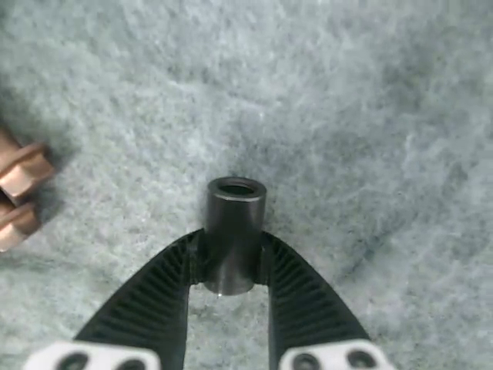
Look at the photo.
longest dimension the dark sleeve
3.7 cm.

gripper aperture needed for the dark sleeve?
1.7 cm.

